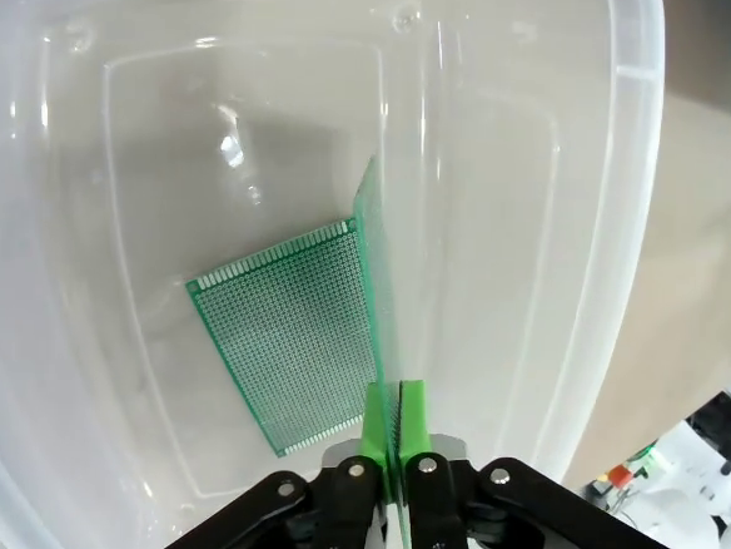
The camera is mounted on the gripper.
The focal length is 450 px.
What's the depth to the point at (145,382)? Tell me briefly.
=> Estimated at 19.6 centimeters.
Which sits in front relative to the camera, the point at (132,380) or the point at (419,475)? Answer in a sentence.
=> That would be the point at (419,475).
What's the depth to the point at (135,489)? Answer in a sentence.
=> The camera is 21.7 centimeters from the point at (135,489).
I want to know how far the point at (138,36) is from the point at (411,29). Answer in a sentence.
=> My estimate is 11.2 centimeters.
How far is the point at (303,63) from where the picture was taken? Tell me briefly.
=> About 16.8 centimeters.
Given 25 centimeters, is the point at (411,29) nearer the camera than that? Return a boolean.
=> true
